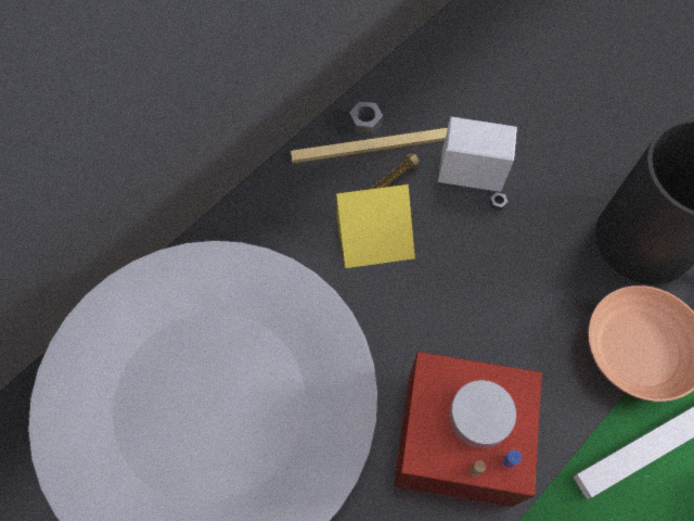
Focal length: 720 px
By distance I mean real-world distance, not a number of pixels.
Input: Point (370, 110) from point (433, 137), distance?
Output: ~6 centimeters
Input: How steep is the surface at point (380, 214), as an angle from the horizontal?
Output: ~39 deg
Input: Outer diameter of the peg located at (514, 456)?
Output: ~1 centimeter
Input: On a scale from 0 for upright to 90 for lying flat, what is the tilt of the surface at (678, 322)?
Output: ~46 deg
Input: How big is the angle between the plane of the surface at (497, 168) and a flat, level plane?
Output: ~90 deg
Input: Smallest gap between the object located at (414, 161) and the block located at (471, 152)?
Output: ~2 centimeters
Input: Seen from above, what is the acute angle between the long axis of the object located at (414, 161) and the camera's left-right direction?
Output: ~42 deg
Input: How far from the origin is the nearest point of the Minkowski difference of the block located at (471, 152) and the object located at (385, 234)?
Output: ~4 centimeters
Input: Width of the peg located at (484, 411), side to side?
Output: ~4 centimeters
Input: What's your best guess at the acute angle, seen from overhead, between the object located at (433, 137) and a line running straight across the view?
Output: ~11 deg
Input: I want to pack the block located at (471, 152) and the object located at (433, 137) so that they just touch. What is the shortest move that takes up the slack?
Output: ~1 centimeter
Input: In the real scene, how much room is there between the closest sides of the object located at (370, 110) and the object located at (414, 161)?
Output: ~4 centimeters
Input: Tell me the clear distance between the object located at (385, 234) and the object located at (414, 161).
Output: ~1 centimeter
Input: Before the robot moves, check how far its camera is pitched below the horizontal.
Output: ~65 deg
